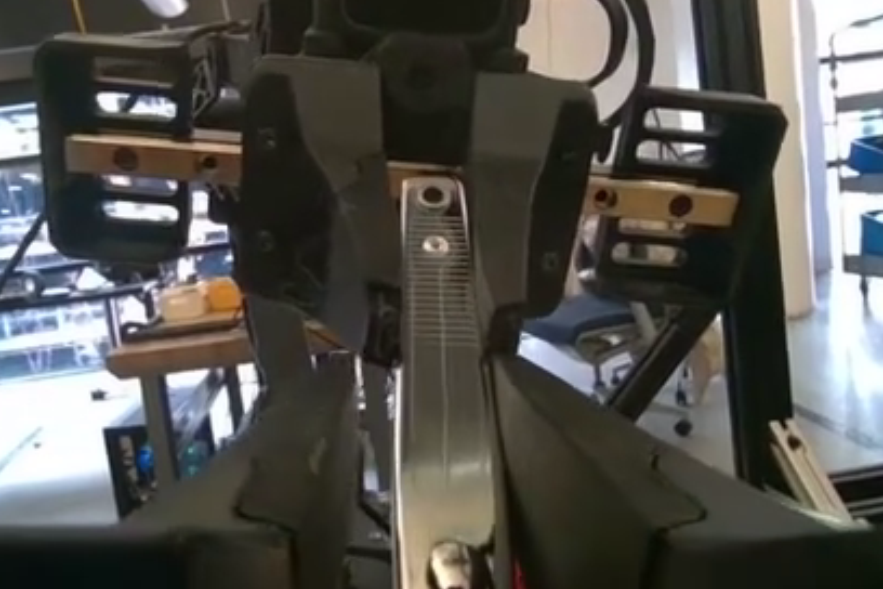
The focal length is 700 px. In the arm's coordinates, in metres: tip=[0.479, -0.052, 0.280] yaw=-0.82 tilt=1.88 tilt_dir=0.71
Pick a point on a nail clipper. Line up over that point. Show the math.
Nail clipper: pixel (425, 364)
Where the gripper would land: (434, 384)
Gap right in the picture ≈ -0.001 m
Gap up in the picture ≈ -0.006 m, ignoring height (the point only appears above the landing spot because of the viewpoint)
Picture right, in the arm's axes = (cos(yaw), sin(yaw)) = (cos(-0.82), sin(-0.82)) = (0.682, -0.731)
Picture up, in the arm's axes = (-sin(yaw), cos(yaw)) = (0.731, 0.682)
Move = gap right × picture right + gap up × picture up = -0.001 × (0.682, -0.731) + (-0.006) × (0.731, 0.682) = (-0.005, -0.003) m
New position = tip + move = (0.479, -0.052) + (-0.005, -0.003) = (0.474, -0.055) m
Distance to move = √((-0.005)² + (-0.003)²) = 0.006 m
Lined up before the move (within 0.02 m)? 0.006 < 0.02, so yes
